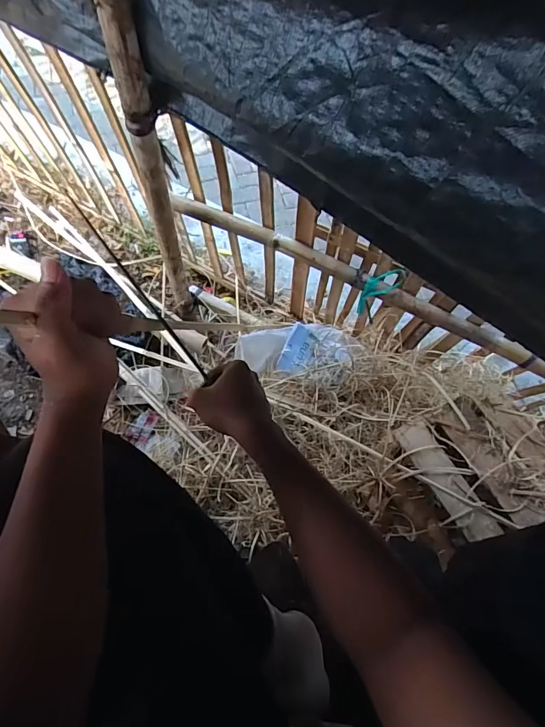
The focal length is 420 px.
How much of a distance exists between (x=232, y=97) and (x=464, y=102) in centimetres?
30.3

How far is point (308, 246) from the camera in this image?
3.094 feet

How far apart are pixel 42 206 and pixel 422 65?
1.520 m

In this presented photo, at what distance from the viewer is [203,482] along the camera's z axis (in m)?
1.151

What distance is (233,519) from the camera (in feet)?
3.696

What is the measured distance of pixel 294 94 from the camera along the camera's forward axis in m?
0.508

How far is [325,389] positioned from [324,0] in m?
0.825

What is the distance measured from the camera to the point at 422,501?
2.865ft

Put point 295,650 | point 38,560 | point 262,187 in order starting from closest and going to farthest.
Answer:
point 38,560 < point 295,650 < point 262,187

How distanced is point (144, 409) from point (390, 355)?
0.733 m

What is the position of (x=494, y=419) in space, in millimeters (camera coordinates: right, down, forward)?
(504, 127, 944)

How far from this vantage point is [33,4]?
692 millimetres

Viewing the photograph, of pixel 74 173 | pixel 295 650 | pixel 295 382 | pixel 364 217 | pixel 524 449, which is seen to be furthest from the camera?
pixel 74 173

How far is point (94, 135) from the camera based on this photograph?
41.26 inches

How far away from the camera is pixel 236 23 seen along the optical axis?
0.516 meters

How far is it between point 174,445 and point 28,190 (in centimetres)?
112.3

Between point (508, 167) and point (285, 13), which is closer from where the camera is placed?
point (508, 167)

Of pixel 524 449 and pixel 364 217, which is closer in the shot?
pixel 364 217

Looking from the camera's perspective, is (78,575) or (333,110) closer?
(78,575)

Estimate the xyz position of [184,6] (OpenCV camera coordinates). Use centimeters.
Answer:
(-11.4, -46.6, 54.3)

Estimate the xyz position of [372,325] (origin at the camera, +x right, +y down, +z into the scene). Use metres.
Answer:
(0.283, -0.108, 1.177)

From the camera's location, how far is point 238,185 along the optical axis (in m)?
2.322

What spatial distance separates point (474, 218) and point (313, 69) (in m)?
0.258
